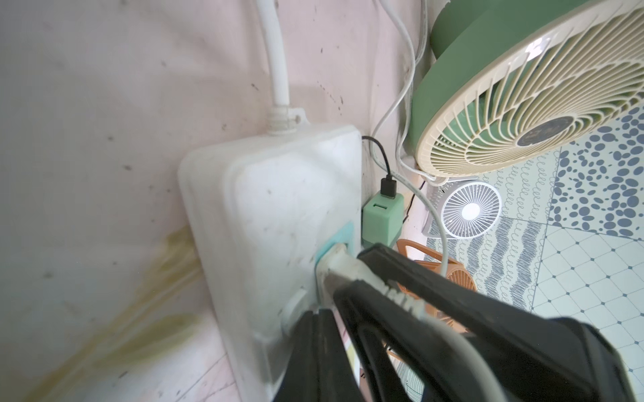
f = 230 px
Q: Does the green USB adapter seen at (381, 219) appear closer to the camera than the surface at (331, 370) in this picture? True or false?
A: False
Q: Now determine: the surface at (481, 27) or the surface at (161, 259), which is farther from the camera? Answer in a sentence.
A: Comparing the surface at (481, 27) with the surface at (161, 259), the object at greater depth is the surface at (481, 27).
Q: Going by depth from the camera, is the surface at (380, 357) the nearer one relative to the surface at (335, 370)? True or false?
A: False
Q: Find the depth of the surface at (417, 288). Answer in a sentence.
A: The distance between the lens and the surface at (417, 288) is 10cm.
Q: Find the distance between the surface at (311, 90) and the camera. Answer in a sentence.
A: In this image, the depth of the surface at (311, 90) is roughly 11cm.
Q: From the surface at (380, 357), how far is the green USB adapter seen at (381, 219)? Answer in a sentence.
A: The distance from the surface at (380, 357) to the green USB adapter seen at (381, 219) is 10cm.
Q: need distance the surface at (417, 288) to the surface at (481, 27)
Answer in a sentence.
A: A straight line from the surface at (417, 288) to the surface at (481, 27) would be 19cm long.
